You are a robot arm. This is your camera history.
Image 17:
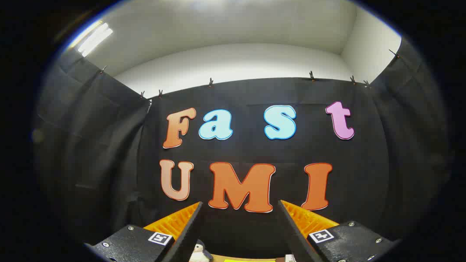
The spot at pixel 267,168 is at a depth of 679 mm.
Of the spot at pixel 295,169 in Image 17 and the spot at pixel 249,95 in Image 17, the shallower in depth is the spot at pixel 295,169 in Image 17.
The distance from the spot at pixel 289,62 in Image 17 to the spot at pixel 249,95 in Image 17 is 992 mm.
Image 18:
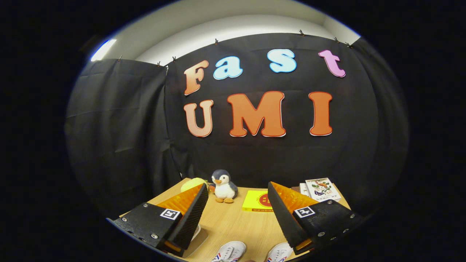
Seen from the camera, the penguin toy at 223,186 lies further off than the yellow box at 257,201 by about 80 mm.
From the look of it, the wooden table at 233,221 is 402 mm from the camera.
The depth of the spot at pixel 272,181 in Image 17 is 643 mm.
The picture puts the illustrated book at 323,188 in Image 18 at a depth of 417 mm.
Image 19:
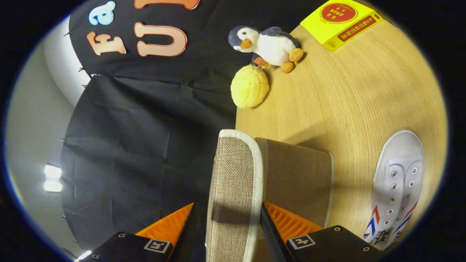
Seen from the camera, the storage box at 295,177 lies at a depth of 183 mm.
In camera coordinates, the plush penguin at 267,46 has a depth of 361 mm.
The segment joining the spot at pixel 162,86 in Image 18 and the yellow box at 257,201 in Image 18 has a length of 1450 mm.
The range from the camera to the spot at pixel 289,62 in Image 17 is 1408 mm.
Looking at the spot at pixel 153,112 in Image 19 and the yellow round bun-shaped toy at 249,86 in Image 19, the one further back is the spot at pixel 153,112 in Image 19.
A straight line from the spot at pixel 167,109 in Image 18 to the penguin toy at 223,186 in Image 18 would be 1018 mm long.
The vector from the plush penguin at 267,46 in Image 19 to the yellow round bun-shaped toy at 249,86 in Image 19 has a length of 168 mm.
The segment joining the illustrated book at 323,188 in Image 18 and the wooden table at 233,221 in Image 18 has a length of 461 mm.
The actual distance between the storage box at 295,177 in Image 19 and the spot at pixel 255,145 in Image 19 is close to 91 mm.
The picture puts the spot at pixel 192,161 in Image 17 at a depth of 841 mm.
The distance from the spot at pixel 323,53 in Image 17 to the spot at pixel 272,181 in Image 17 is 2114 mm.
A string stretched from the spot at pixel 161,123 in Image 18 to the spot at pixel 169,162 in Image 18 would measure 438 mm.
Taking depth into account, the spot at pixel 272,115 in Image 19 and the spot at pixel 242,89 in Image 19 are 140 mm apart.
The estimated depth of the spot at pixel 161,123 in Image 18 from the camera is 1000 mm.
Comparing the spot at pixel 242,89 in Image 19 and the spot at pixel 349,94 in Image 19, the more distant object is the spot at pixel 242,89 in Image 19.
